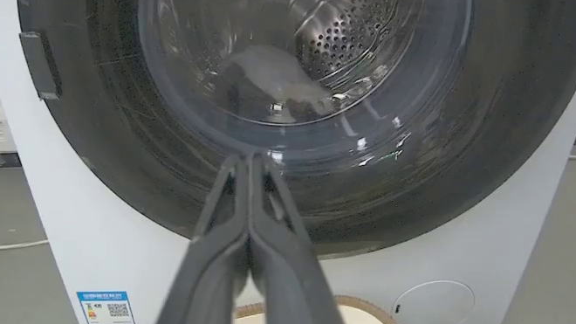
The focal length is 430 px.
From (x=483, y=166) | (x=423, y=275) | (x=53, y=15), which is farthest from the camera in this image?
(x=423, y=275)

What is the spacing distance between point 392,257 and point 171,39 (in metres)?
0.374

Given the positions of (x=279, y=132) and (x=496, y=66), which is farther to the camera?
(x=279, y=132)

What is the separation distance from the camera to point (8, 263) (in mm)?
793

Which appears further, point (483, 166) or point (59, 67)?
point (483, 166)

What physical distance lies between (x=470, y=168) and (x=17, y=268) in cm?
80.3

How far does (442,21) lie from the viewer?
0.422 m

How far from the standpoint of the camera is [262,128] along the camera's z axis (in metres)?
0.478

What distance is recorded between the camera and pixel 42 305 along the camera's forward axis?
71.2 cm

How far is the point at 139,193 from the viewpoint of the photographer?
1.430 feet

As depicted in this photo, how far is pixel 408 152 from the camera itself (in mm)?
438

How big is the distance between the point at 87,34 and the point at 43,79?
5.7cm

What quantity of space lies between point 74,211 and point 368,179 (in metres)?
0.338

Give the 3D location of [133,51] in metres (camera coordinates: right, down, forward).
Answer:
(-0.148, -0.105, 0.391)

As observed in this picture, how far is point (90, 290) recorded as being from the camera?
1.825 ft

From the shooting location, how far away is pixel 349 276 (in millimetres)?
569

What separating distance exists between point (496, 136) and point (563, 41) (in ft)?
0.323

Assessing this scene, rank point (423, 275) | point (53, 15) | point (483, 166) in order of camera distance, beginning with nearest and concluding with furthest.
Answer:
point (53, 15), point (483, 166), point (423, 275)

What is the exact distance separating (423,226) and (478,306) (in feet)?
0.802

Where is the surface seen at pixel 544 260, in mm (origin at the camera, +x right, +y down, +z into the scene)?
(466, 180, 812)

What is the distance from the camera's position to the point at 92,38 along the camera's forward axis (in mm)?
366

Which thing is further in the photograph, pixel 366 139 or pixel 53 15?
pixel 366 139

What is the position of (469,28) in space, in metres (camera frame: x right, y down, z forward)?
(0.166, -0.123, 0.397)
